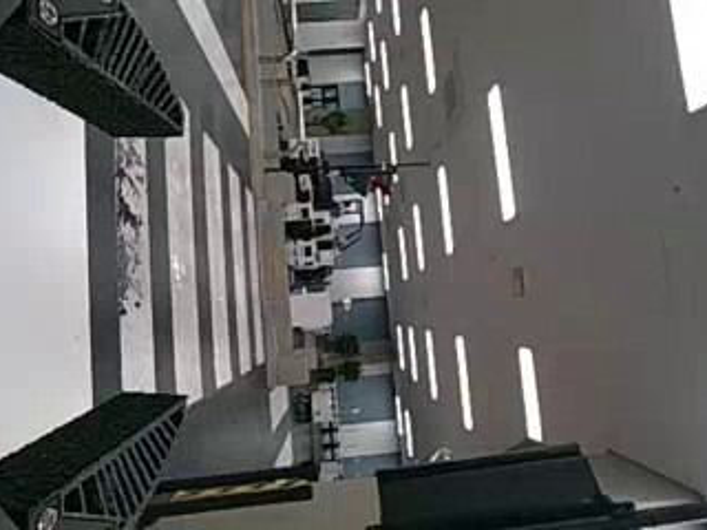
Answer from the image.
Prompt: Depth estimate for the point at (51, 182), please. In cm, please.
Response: The point at (51, 182) sits about 60 cm away.

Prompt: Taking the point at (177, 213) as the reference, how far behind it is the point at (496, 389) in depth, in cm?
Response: Approximately 181 cm.

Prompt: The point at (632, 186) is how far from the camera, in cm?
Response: The camera is 254 cm from the point at (632, 186).

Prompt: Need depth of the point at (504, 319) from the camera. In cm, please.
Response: Roughly 477 cm.

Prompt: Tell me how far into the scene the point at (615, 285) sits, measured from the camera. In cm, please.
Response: Approximately 277 cm.

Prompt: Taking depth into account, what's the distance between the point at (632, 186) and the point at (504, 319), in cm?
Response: About 243 cm apart.

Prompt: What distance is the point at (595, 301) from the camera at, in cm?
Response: Somewhere near 301 cm.

